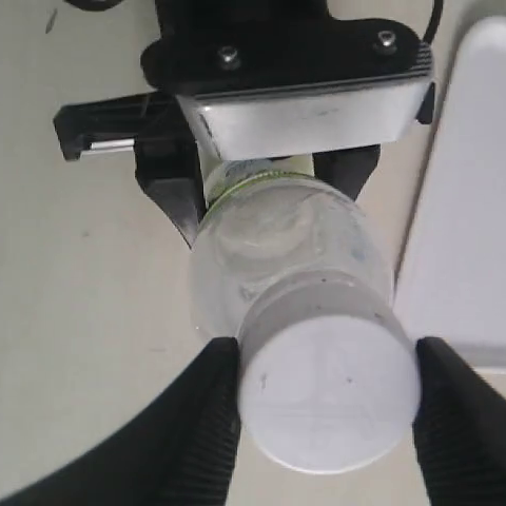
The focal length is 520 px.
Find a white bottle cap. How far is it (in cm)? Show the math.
Location: (329, 387)
Edges: (241, 373), (417, 373)
Span in the image = 417 − 241 = 176 px
True span ≈ 3.4 cm
Distance from the camera = focal length × true span ÷ span in the image = 520 × 3.4 ÷ 176 = 10.0 cm
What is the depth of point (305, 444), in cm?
7.5
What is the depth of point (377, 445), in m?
0.075
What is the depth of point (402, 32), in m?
0.160
